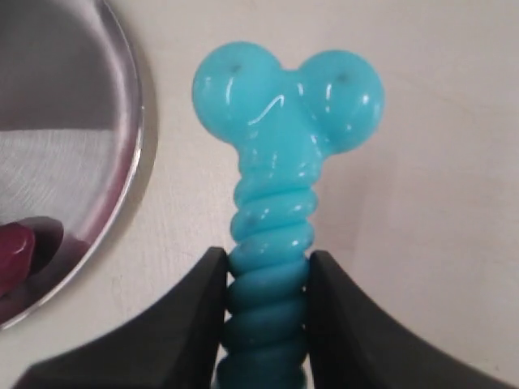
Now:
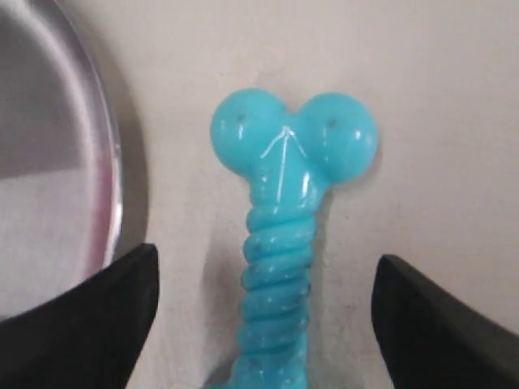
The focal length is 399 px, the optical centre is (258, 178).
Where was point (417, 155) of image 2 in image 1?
hidden
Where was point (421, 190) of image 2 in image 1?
hidden
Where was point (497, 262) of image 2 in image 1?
[369, 181]
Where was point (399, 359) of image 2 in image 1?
on the gripper
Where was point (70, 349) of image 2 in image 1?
on the gripper
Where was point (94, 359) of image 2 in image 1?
on the gripper
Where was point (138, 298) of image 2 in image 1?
on the gripper
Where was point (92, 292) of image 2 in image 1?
on the gripper
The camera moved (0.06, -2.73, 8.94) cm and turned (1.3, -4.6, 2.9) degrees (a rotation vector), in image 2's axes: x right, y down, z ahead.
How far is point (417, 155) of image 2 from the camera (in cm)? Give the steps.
In image 1: hidden, so can't triangulate
Estimated depth ≈ 15.5 cm
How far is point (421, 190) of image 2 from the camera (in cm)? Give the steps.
In image 1: hidden, so can't triangulate
Estimated depth ≈ 15.3 cm
